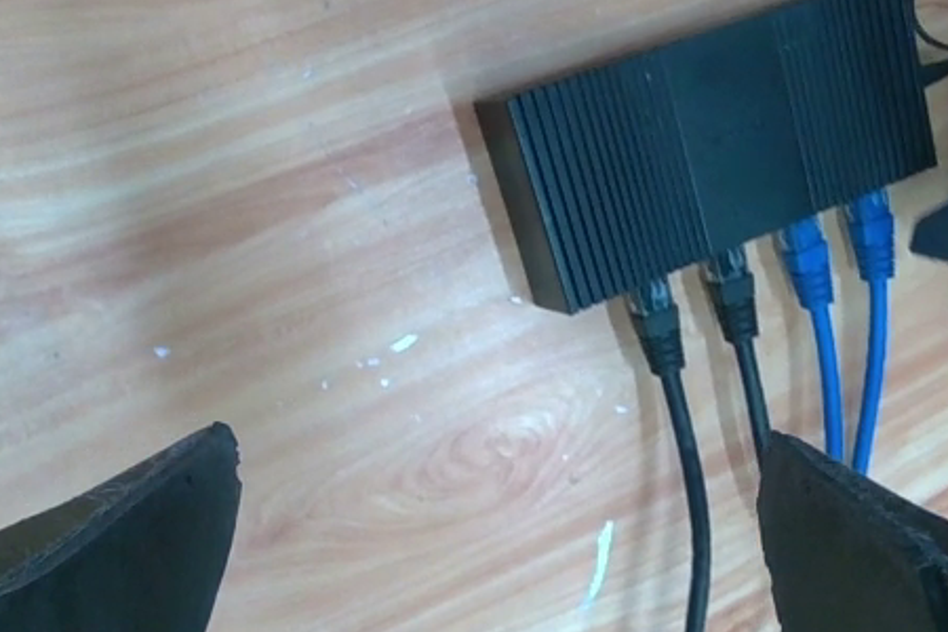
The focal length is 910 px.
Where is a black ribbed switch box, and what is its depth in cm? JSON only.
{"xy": [687, 146], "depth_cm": 26.9}
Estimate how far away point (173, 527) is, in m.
0.12
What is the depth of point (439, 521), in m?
0.29
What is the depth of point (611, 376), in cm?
30.6
